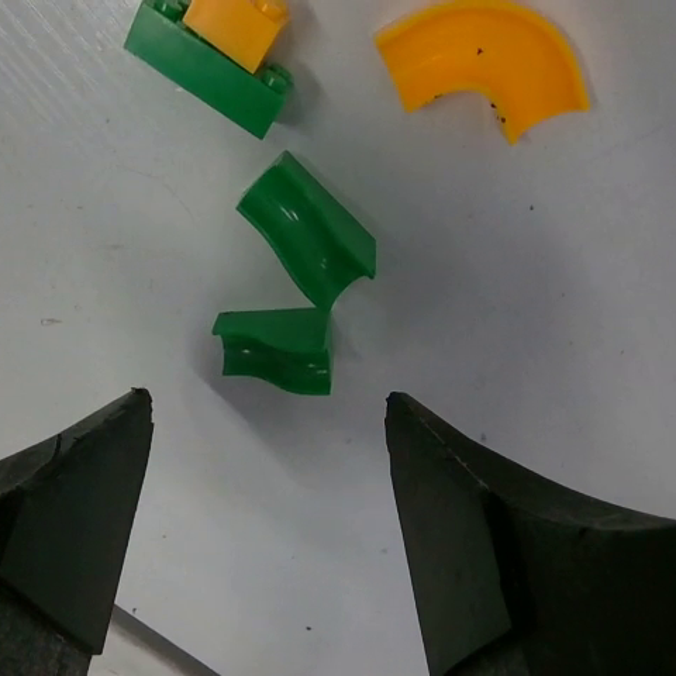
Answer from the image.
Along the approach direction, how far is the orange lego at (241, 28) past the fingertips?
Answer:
Close to 1.0 inches.
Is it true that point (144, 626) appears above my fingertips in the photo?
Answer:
No.
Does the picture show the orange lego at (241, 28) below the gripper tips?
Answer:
No.
